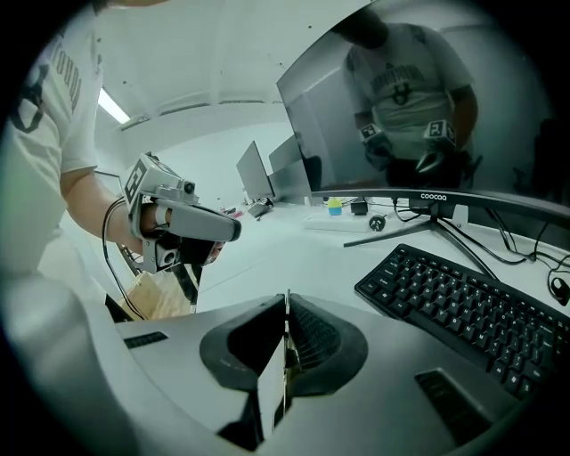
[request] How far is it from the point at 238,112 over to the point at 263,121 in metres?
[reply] 0.71 m
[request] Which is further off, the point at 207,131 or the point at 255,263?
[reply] the point at 207,131
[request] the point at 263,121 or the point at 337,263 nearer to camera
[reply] the point at 337,263
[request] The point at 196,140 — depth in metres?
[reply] 2.46 m
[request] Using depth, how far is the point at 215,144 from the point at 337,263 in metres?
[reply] 3.62 m
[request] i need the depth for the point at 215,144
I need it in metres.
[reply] 2.66 m
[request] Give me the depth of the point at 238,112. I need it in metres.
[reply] 2.75 m
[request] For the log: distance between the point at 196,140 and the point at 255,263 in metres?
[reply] 3.63 m
